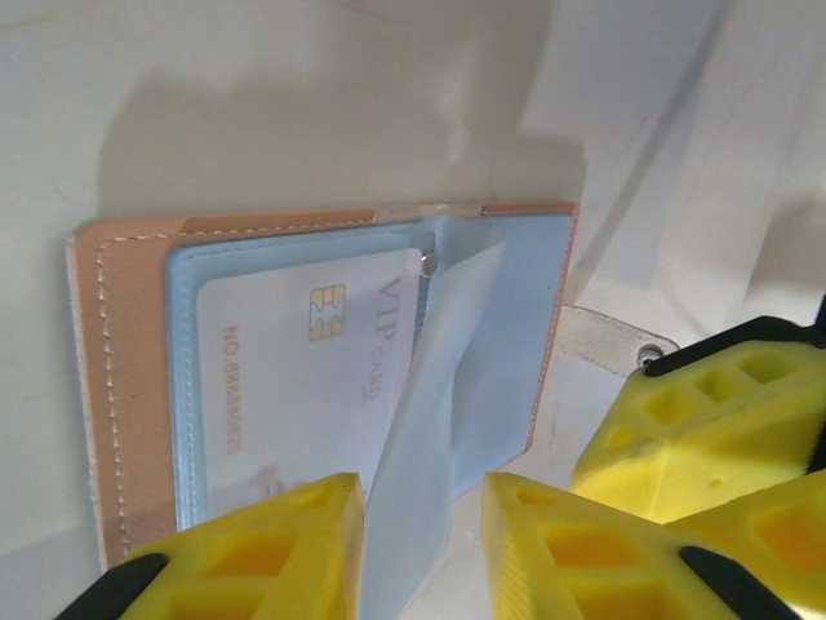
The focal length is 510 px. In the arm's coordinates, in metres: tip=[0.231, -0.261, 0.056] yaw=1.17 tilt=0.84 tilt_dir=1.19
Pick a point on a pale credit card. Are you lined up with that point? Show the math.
Pale credit card: pixel (305, 348)
Spot straight below the gripper: (309, 423)
Gap right in the image ≈ 0.002 m
Gap up in the image ≈ 0.019 m
Image right, in the arm's axes = (cos(yaw), sin(yaw)) = (cos(1.17), sin(1.17)) = (0.390, 0.921)
Image up, in the arm's axes = (-sin(yaw), cos(yaw)) = (-0.921, 0.390)
Move = gap right × image right + gap up × image up = 0.002 × (0.390, 0.921) + 0.019 × (-0.921, 0.390) = (-0.017, 0.009) m
Target = tip + move = (0.231, -0.261) + (-0.017, 0.009) = (0.214, -0.252) m
Distance to move = √((-0.017)² + 0.009²) = 0.019 m
Lined up (within 0.02 m)? 0.019 < 0.02, so yes
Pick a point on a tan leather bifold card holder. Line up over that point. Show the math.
Tan leather bifold card holder: pixel (182, 293)
Spot straight below the gripper: (309, 423)
Gap right in the image ≈ -0.020 m
Gap up in the image ≈ 0.038 m
Image right, in the arm's axes = (cos(yaw), sin(yaw)) = (cos(1.17), sin(1.17)) = (0.390, 0.921)
Image up, in the arm's axes = (-sin(yaw), cos(yaw)) = (-0.921, 0.390)
Move = gap right × image right + gap up × image up = -0.020 × (0.390, 0.921) + 0.038 × (-0.921, 0.390) = (-0.043, -0.004) m
Target = tip + move = (0.231, -0.261) + (-0.043, -0.004) = (0.188, -0.265) m
Distance to move = √((-0.043)² + (-0.004)²) = 0.043 m
Lined up to begin with (within 0.02 m)? 0.043 ≥ 0.02, so no
